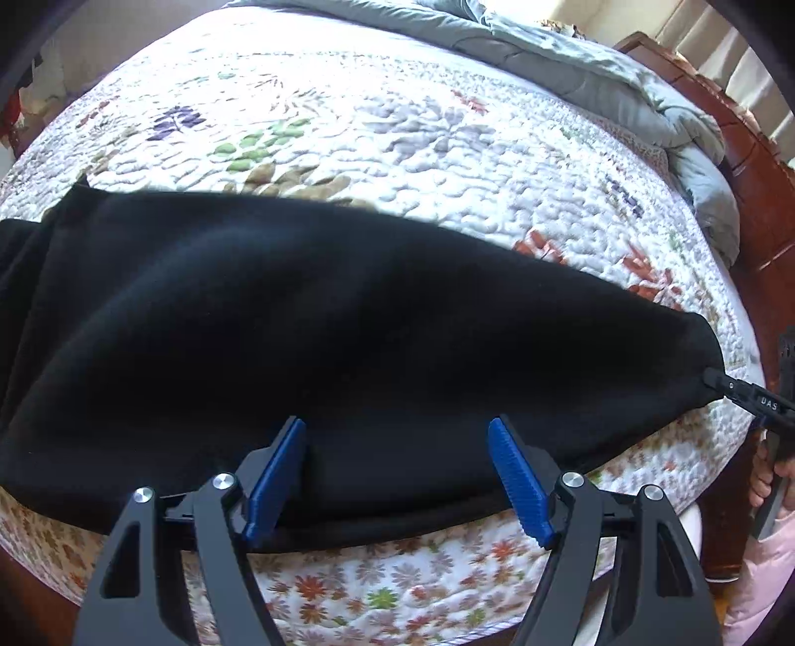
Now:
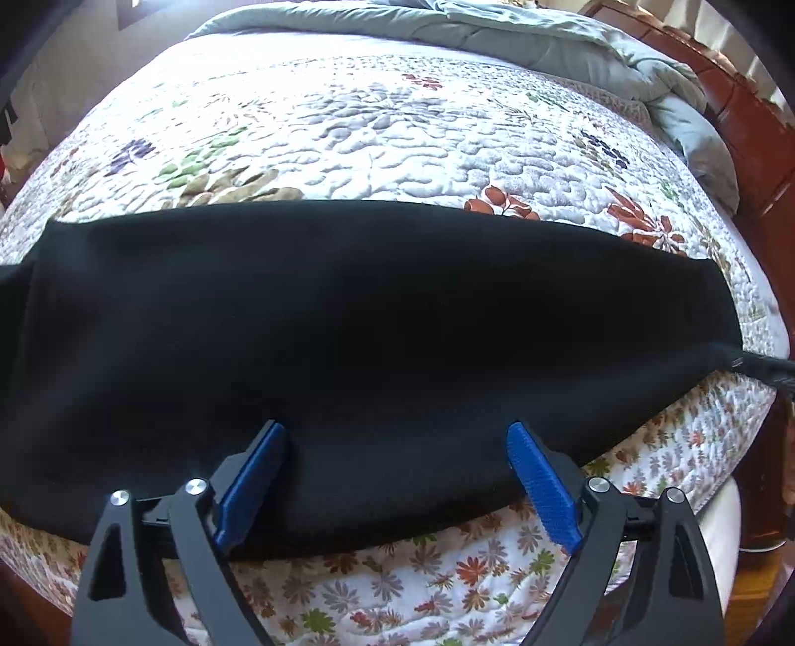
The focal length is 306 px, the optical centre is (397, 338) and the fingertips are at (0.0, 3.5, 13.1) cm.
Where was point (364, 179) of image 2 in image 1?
[431, 205]
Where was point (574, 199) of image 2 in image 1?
[598, 248]
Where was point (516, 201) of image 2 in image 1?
[553, 246]
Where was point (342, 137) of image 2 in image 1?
[407, 154]
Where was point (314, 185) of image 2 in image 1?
[387, 202]
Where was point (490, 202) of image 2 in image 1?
[533, 246]
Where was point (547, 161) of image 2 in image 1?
[578, 208]
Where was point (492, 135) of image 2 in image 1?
[535, 176]
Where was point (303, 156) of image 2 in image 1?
[373, 168]
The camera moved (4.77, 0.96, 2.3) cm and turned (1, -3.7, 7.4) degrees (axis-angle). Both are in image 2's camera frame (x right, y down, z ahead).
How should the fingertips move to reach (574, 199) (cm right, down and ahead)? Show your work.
Same point in image 1: (598, 248)
Lens distortion: too large to triangulate
Depth by eye ≈ 20.8 cm
Right of the camera ≈ 15.0 cm
Down from the camera ≈ -11.8 cm
From the fingertips = (right, down, depth) - fingertips = (15.0, -11.8, 20.8) - (0.0, 3.5, 13.1) = (15.0, -15.3, 7.7) cm
Between the fingers? no
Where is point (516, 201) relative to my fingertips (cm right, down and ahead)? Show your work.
Same point in image 1: (553, 246)
Lens distortion: too large to triangulate
Depth by eye ≈ 19.3 cm
Right of the camera ≈ 8.6 cm
Down from the camera ≈ -9.9 cm
From the fingertips = (right, down, depth) - fingertips = (8.6, -9.9, 19.3) - (0.0, 3.5, 13.1) = (8.6, -13.4, 6.2) cm
Between the fingers? no
